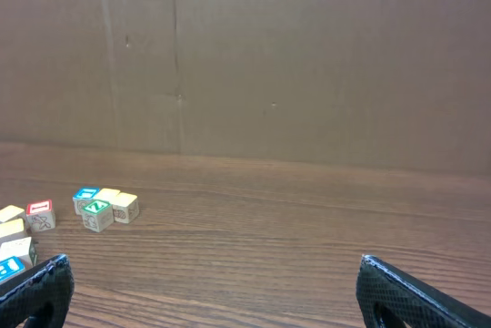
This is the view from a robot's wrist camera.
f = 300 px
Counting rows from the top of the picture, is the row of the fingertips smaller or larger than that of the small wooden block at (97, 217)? Larger
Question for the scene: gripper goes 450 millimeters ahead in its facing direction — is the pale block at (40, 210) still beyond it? No
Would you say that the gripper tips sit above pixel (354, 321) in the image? Yes
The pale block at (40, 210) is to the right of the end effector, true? No
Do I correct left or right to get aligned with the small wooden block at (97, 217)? left
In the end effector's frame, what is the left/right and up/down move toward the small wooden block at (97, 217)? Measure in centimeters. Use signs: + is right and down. -15.7, 16.0
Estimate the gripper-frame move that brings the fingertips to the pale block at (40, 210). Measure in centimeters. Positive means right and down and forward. -23.7, 15.3, 26.3
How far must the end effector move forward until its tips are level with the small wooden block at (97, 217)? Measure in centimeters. 25.7
